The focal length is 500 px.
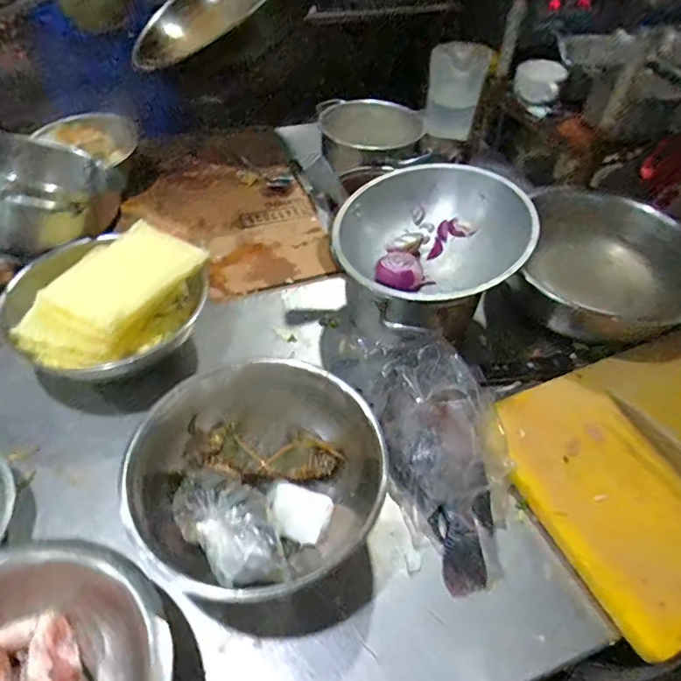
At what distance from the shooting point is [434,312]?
2.302 ft

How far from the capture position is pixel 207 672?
0.468 m

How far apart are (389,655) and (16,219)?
0.725m

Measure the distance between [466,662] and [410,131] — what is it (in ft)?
3.064

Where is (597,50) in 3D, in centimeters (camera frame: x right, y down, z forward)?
(58.4, -66.0, 113.6)

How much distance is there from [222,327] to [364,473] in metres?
0.321

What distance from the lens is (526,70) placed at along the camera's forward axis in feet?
3.448

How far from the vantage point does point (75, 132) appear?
1.000 metres

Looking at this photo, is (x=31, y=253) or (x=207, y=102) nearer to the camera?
(x=31, y=253)

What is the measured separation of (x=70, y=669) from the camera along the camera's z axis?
44.1 centimetres

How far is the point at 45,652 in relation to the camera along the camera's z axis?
44.0 cm

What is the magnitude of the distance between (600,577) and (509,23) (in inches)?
38.23

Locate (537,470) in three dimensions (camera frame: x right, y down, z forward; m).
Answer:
(0.234, 0.155, 0.596)

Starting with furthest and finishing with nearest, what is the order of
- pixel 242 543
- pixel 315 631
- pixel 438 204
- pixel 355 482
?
1. pixel 438 204
2. pixel 355 482
3. pixel 315 631
4. pixel 242 543

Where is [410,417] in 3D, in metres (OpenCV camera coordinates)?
(0.084, 0.093, 0.605)

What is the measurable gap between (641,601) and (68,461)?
0.651 m

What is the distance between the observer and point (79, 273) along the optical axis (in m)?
0.635

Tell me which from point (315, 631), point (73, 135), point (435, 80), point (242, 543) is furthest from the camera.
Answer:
point (435, 80)

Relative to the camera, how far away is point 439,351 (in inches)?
24.14

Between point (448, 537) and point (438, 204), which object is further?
point (438, 204)

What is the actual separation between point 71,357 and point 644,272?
86.4 centimetres

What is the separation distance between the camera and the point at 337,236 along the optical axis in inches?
26.73

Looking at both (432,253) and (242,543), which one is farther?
(432,253)
